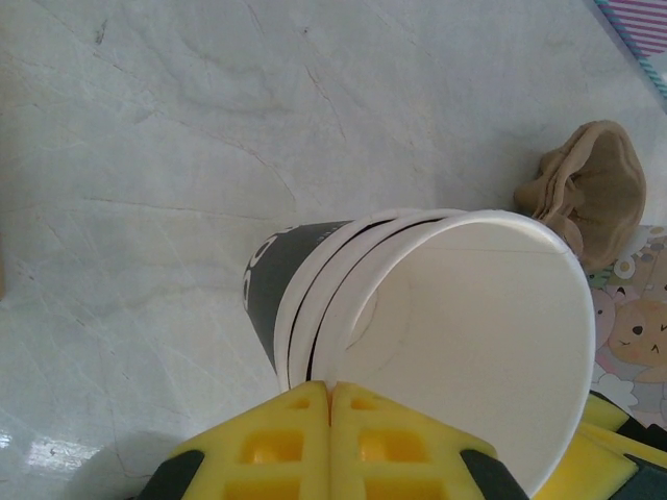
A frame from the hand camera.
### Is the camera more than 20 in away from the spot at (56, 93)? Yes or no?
no

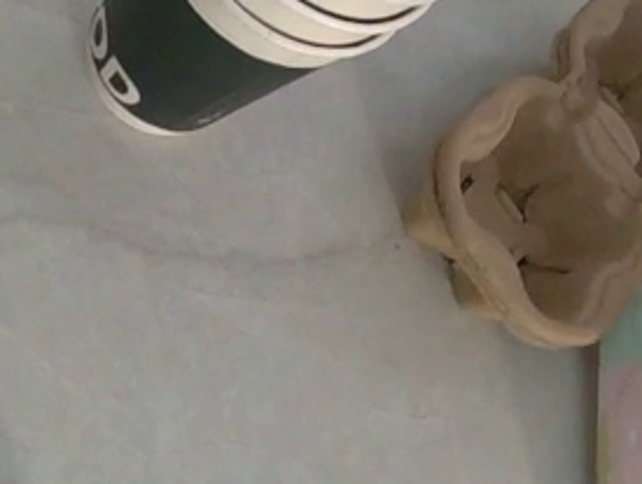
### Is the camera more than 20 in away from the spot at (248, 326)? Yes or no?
no

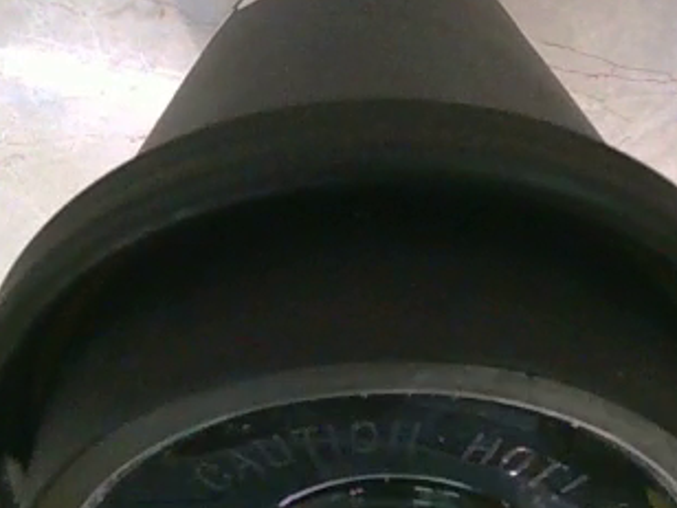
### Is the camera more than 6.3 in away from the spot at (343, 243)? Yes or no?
no

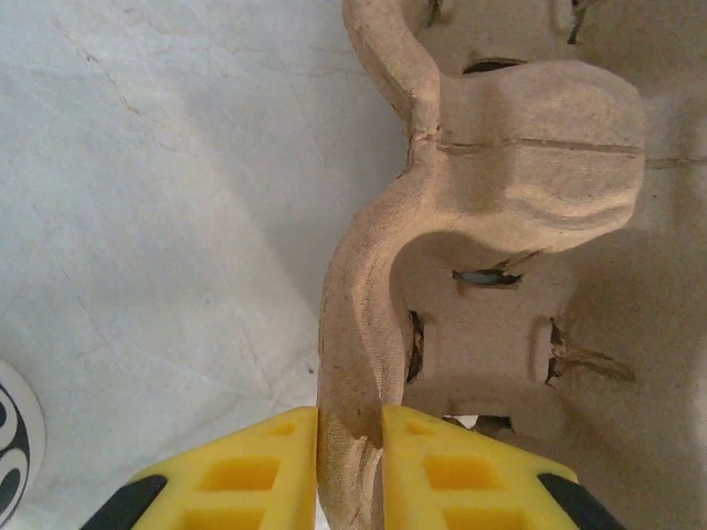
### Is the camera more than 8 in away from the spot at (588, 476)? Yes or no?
no

